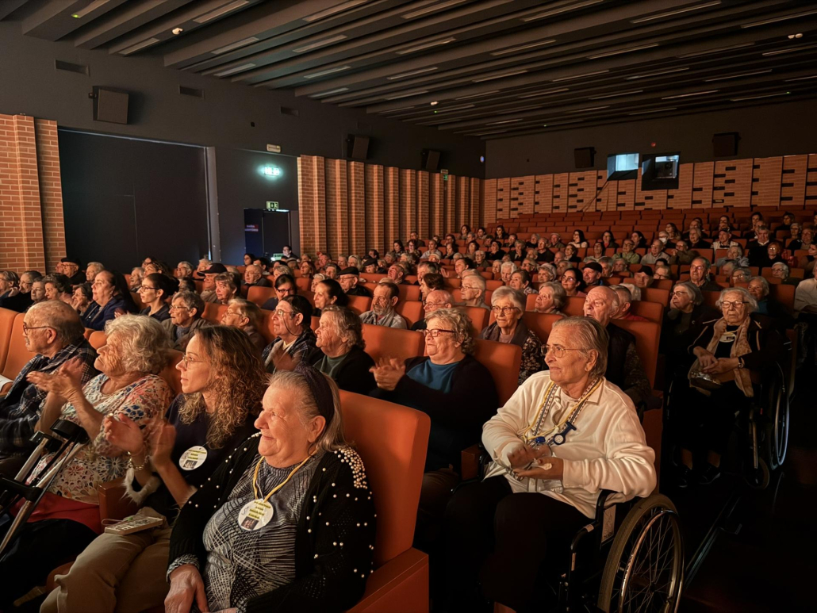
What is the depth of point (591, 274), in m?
5.812
